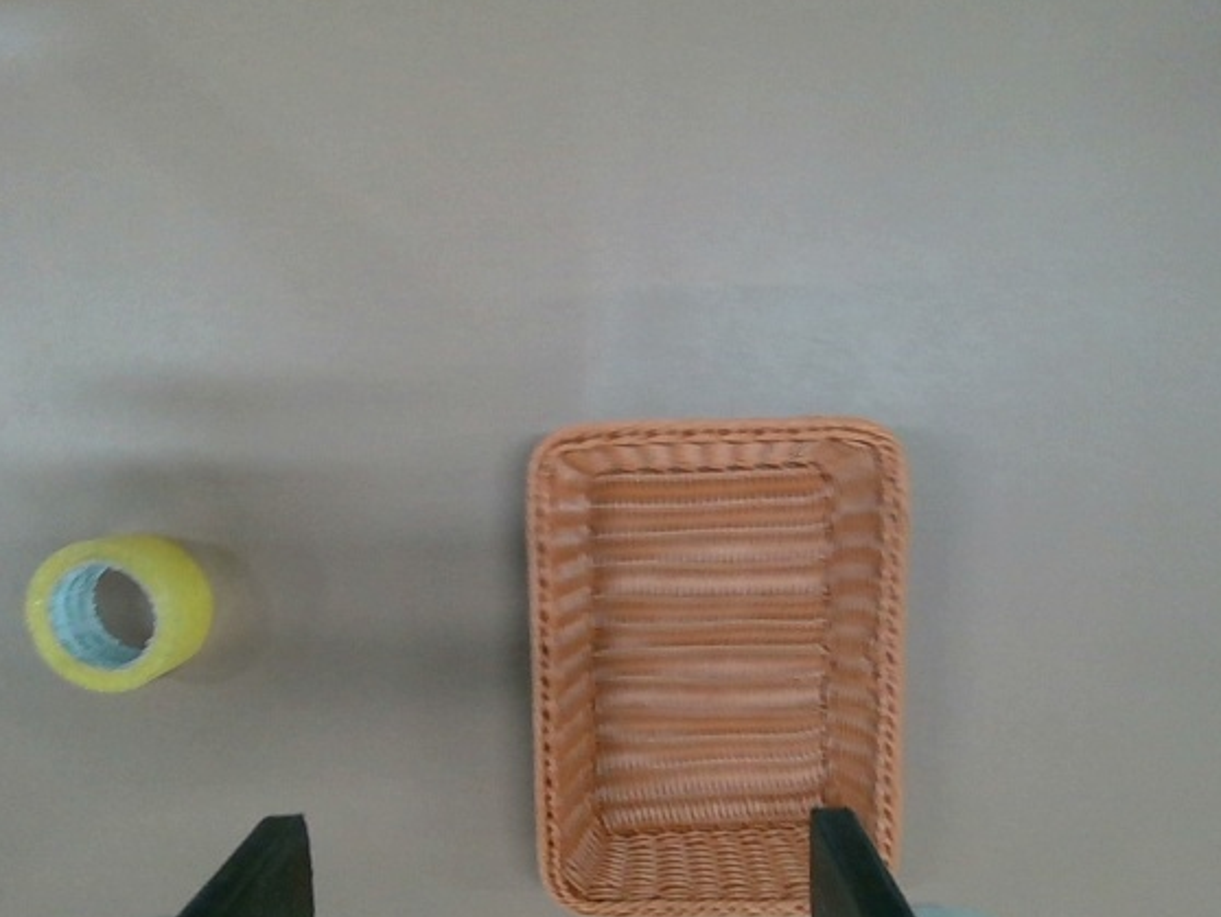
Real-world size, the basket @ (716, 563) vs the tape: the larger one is the basket.
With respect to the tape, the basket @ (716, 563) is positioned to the right in the frame.
